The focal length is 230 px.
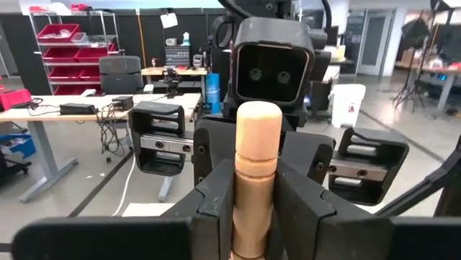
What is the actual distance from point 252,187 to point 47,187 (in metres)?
2.802

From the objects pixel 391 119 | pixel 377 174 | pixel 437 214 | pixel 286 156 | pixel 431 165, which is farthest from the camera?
pixel 391 119

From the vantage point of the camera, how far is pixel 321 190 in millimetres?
73

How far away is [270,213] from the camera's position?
0.099 metres

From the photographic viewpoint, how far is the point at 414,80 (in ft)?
14.939

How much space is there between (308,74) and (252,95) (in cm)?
3.9

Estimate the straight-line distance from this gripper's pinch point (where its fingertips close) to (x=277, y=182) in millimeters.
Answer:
21

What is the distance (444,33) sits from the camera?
4198mm

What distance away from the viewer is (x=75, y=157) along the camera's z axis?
9.057 ft

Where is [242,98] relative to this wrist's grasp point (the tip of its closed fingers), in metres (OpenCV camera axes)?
(-0.003, -0.042, 0.050)

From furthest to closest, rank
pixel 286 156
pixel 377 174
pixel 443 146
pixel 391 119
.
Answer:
pixel 391 119 > pixel 443 146 > pixel 377 174 > pixel 286 156

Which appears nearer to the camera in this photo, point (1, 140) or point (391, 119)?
point (1, 140)

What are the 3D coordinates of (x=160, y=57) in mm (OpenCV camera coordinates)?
(-1369, -1401, 4408)

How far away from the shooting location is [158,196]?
2.093 m

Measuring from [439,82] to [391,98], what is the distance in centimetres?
84.8

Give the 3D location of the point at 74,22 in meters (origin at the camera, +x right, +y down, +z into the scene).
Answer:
(-2.807, -1.932, 4.081)

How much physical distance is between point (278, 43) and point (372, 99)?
5.748m

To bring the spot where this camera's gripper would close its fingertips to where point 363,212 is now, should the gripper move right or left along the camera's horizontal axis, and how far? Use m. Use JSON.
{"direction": "right", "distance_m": 0.025}

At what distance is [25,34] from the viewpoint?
397.9 cm

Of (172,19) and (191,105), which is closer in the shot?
(191,105)

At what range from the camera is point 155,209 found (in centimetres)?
68.2

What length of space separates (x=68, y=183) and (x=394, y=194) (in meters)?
3.123

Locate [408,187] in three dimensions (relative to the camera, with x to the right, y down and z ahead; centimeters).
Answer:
(169.4, 53.6, 221.6)

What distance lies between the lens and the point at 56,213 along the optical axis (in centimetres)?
189.1

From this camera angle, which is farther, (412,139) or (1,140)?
(412,139)

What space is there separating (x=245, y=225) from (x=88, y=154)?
3.230 meters

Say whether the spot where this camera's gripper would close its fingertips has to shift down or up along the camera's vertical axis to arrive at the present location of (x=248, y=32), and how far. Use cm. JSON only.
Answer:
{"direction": "up", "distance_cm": 7.7}
